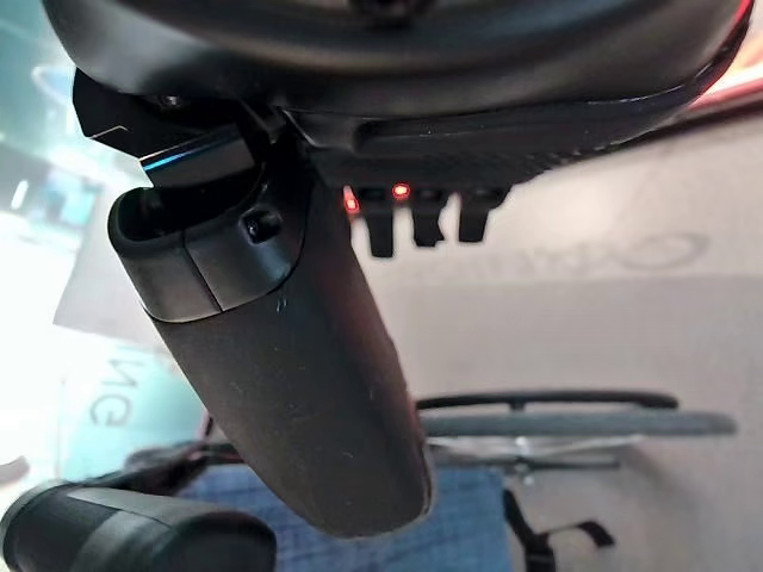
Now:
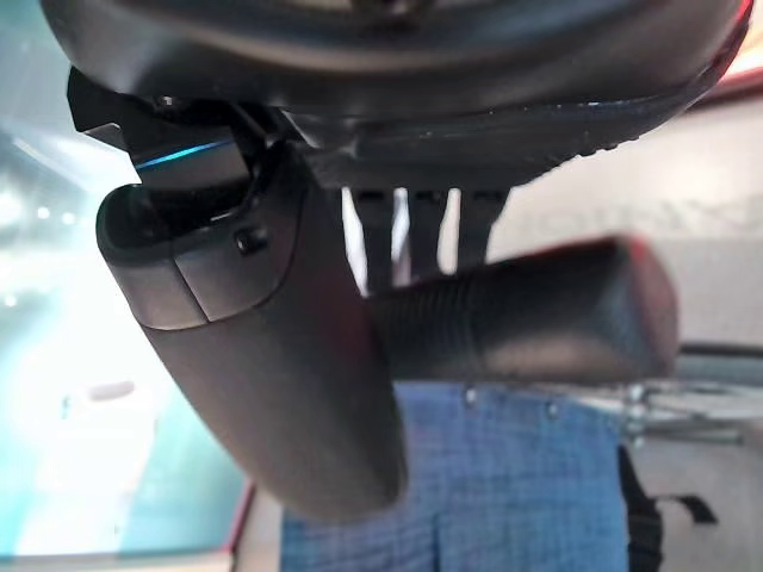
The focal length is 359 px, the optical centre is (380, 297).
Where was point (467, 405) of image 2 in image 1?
hidden
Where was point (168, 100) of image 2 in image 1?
on the gripper
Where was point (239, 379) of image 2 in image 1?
moved
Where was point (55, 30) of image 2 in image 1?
on the gripper
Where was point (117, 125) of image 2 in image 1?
on the gripper
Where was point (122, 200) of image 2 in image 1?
on the gripper
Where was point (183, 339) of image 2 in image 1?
on the gripper
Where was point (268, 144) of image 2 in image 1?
on the gripper
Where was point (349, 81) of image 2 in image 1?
on the gripper
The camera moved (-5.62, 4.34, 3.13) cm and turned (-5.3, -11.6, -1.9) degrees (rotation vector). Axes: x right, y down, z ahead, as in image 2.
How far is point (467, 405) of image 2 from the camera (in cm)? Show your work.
Same point in image 1: hidden, so can't triangulate
Estimated depth ≈ 24.7 cm
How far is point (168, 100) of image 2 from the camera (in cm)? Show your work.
Same point in image 1: it moves with the camera, so can't triangulate
Estimated depth ≈ 5.3 cm
